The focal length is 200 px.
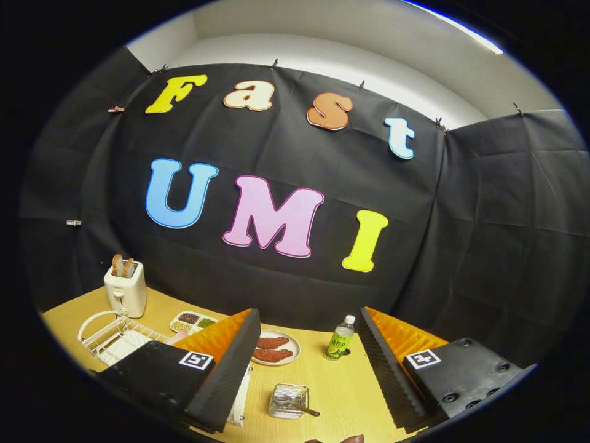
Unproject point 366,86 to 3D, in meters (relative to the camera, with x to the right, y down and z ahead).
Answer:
(0.376, -0.886, 0.836)

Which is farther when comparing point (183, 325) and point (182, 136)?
point (182, 136)

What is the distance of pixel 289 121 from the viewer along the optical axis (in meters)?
0.770

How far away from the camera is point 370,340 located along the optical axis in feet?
0.317

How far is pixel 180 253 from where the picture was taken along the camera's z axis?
2.407ft

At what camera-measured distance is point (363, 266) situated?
81.3 cm

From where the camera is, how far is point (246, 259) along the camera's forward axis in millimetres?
760

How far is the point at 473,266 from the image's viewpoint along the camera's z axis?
571mm

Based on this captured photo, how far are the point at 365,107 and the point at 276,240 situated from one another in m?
0.847

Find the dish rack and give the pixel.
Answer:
[114, 337]

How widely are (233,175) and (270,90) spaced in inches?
20.14

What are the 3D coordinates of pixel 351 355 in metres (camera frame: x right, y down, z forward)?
(0.184, 0.532, 0.531)

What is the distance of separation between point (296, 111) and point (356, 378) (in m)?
1.179

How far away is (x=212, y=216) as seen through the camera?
748mm

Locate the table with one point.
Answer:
[338,387]

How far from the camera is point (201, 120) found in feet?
2.394

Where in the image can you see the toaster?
(125,288)

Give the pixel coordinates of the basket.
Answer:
(288, 401)

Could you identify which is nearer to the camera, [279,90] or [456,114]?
[279,90]

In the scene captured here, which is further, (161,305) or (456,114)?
(456,114)

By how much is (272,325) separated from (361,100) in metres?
1.261
